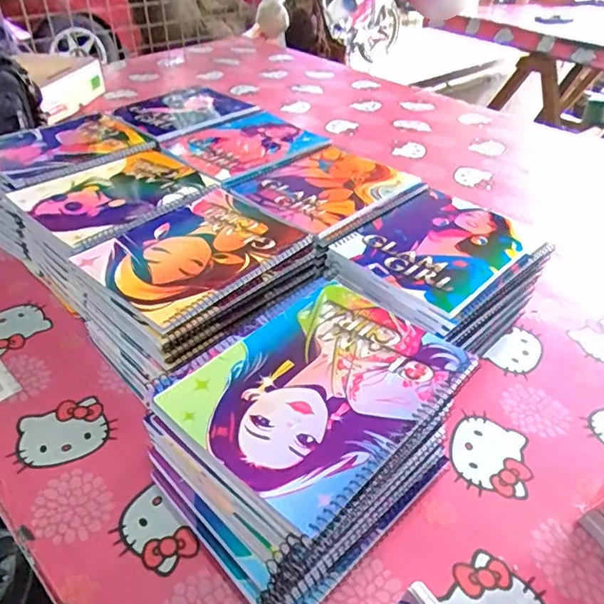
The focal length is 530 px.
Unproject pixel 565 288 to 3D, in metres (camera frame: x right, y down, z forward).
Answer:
(0.348, -0.017, 0.695)

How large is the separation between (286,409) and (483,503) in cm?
21.3

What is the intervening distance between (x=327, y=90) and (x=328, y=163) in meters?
0.71

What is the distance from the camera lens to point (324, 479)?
1.067 ft

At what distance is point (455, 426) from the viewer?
0.52 m

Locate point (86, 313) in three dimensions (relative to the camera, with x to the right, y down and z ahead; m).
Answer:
(-0.237, 0.012, 0.578)

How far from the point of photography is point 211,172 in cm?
68.8

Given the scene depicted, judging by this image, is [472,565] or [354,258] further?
[354,258]

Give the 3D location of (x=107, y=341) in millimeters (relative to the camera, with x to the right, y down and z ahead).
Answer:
(-206, 42, 557)

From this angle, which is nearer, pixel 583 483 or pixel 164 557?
pixel 164 557

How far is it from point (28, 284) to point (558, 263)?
0.71m

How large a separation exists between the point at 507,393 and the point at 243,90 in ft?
3.35

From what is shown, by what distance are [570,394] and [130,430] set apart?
45.1 centimetres

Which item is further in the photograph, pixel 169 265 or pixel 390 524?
pixel 169 265

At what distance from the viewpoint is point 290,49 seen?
1.75 metres

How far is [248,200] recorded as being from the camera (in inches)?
24.21

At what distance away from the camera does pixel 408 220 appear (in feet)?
1.93

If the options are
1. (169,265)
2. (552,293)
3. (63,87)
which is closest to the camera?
(169,265)

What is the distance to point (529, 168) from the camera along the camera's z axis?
0.99 metres

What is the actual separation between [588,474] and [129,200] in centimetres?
55.3

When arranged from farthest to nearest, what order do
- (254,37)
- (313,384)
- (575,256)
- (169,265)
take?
(254,37) → (575,256) → (169,265) → (313,384)

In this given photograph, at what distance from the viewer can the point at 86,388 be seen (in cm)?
54.1

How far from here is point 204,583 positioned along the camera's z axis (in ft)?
1.30
